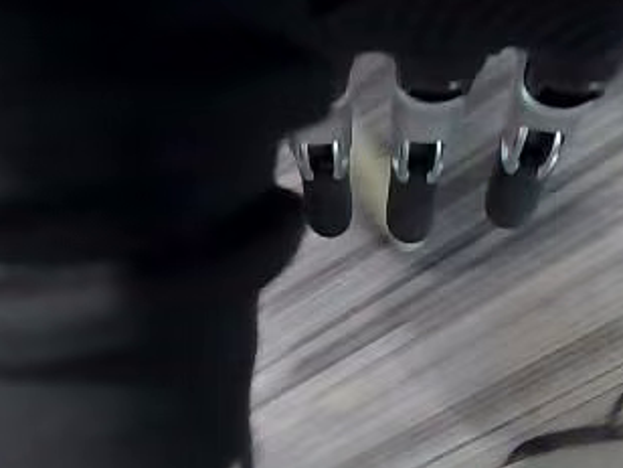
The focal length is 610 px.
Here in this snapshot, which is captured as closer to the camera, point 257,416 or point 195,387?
point 195,387

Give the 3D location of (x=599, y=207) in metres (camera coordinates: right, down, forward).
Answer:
(0.277, -0.026, 0.566)

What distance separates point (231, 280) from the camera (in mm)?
62

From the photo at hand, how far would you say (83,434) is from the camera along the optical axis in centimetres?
6.2

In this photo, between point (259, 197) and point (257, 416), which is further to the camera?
point (257, 416)

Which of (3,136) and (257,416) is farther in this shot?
(257,416)

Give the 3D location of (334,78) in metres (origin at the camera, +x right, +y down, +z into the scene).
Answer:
(0.003, -0.016, 0.066)

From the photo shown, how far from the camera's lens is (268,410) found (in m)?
0.65

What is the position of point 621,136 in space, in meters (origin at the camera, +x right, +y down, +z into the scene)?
(0.300, -0.095, 0.573)

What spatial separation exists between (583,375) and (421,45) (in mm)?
546

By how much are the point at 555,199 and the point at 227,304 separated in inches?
22.79

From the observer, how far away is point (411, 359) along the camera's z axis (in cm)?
60.5

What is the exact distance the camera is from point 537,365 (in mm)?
554

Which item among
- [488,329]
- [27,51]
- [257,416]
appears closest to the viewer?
[27,51]

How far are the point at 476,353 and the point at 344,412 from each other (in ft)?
0.50

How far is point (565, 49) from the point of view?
0.255 ft

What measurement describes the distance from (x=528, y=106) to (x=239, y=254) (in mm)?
128

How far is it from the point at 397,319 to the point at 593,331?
0.19m

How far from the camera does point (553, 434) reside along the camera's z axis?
20.99 inches

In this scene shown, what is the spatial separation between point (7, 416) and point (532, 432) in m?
0.56

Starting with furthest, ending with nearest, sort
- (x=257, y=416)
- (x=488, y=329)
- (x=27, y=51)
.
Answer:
1. (x=257, y=416)
2. (x=488, y=329)
3. (x=27, y=51)

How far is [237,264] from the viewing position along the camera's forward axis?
6.2 centimetres

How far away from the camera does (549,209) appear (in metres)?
0.58
